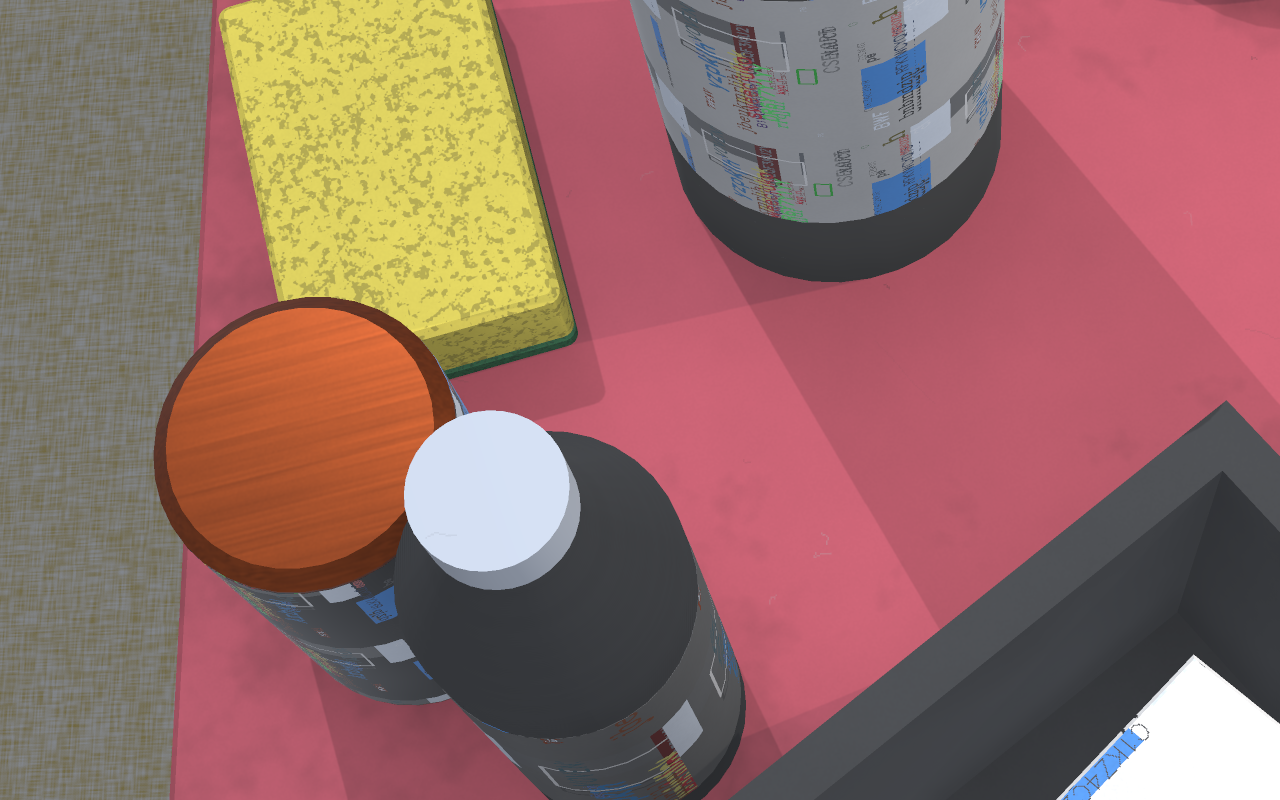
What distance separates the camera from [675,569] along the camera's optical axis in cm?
48.3

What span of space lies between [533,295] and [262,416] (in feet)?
0.377

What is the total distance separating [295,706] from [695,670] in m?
0.147

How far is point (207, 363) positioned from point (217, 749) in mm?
139

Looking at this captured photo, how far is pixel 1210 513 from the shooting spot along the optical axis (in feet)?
1.704

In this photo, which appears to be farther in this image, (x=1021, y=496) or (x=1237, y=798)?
(x=1021, y=496)

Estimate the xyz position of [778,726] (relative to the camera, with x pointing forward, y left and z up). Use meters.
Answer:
(0.608, -0.034, -0.081)

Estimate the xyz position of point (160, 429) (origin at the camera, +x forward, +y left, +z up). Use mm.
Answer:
(525, 103, -6)

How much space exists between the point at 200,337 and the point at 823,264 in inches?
6.67

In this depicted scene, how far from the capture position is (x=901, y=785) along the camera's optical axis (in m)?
0.535

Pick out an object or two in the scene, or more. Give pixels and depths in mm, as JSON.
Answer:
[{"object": "bottle", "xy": [566, 612], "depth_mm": 460}]

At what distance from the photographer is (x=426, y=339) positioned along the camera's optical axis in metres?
0.620

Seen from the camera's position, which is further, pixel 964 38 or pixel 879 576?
pixel 879 576

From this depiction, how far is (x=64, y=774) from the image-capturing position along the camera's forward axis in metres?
1.488

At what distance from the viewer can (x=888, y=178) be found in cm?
58.7

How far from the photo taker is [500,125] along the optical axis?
2.079ft

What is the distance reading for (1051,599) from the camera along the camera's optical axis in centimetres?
48.8

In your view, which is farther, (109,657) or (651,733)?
(109,657)
